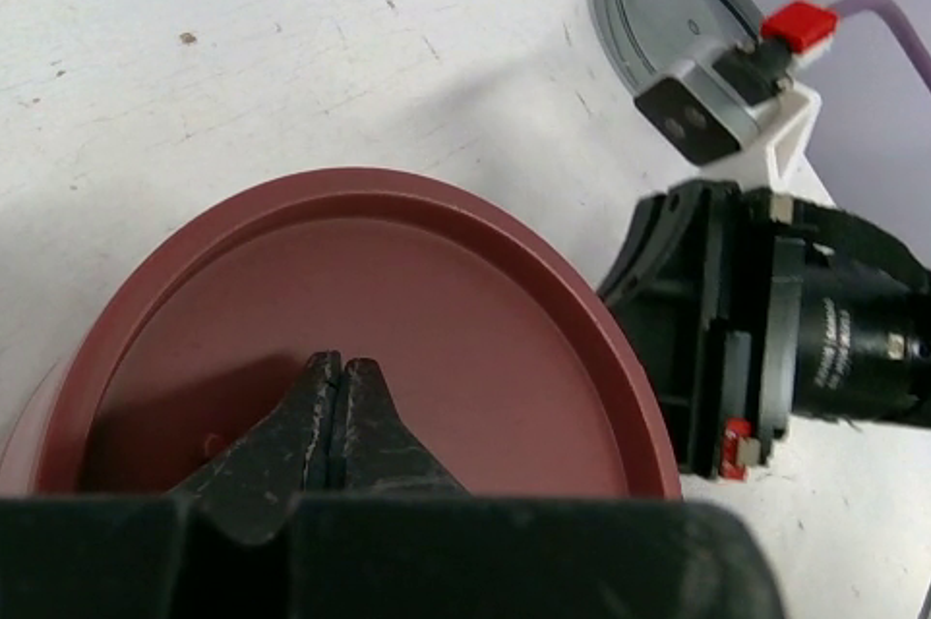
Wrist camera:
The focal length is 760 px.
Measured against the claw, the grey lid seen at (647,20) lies right.
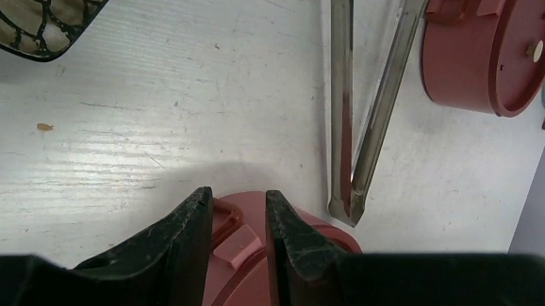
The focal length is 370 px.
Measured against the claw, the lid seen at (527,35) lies right.
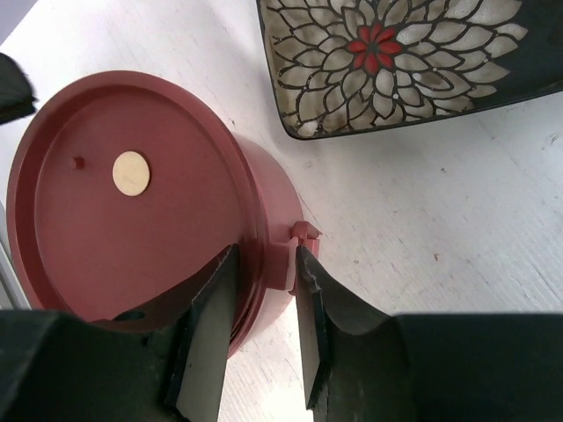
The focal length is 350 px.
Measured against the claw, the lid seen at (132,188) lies left.
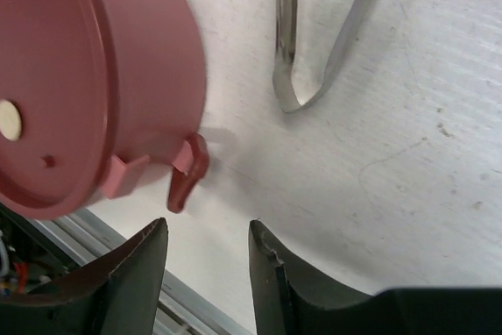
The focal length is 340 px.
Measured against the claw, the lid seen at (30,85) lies left.
